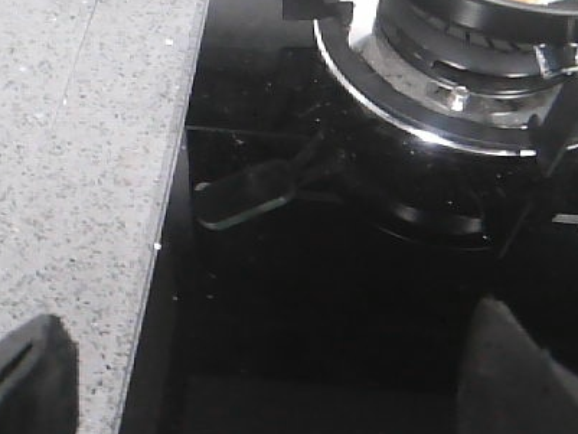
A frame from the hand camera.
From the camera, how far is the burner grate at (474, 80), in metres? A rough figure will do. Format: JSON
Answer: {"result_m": 0.34}
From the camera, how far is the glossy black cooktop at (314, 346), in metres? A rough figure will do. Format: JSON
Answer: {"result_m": 0.27}
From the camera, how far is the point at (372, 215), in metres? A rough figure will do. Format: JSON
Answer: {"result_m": 0.31}
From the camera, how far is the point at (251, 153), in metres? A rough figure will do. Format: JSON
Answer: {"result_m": 0.33}
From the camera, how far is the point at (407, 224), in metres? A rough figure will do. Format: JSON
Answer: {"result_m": 0.31}
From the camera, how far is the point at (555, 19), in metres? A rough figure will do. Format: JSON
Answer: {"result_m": 0.27}
